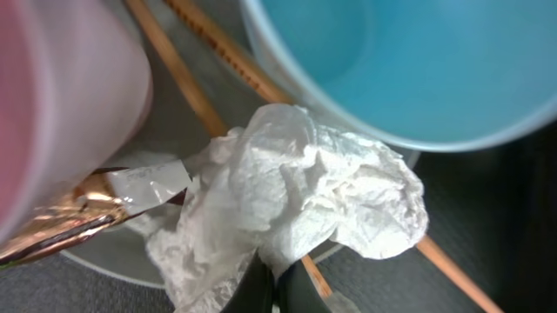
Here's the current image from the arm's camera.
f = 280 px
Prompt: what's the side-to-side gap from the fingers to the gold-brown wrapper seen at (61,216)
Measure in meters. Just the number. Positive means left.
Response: 0.069

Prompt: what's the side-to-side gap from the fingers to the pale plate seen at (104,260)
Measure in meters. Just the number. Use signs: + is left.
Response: 0.085

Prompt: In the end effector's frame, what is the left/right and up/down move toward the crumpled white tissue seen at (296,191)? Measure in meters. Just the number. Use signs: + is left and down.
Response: -0.006, -0.023

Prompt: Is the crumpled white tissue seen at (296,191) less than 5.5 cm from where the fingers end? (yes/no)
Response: Yes

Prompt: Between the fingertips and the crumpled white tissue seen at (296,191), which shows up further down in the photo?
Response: The fingertips

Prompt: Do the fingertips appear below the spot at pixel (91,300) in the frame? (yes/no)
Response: No

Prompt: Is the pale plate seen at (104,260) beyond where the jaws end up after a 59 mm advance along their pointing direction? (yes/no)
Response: No

